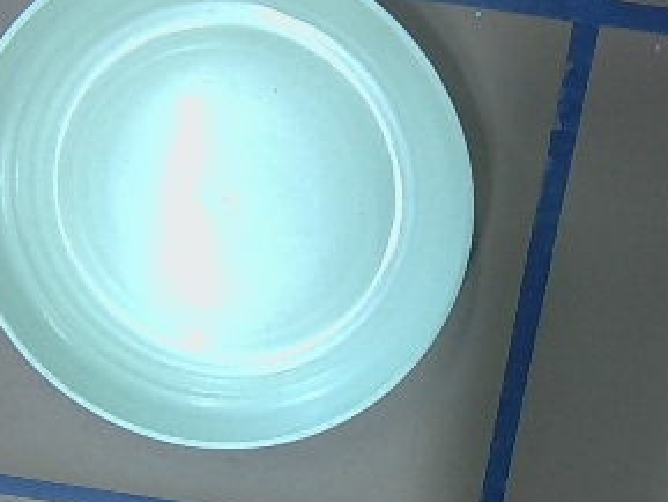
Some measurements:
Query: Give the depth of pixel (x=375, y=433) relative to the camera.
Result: I'd say 458 mm.
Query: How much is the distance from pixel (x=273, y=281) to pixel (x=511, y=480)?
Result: Somewhere around 134 mm.
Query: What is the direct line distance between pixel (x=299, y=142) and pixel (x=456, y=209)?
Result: I'd say 66 mm.
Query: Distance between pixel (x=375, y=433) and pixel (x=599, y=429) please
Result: It's about 94 mm.
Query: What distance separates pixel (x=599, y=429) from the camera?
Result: Roughly 449 mm.
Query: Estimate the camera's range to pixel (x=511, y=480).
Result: 458 mm or so.
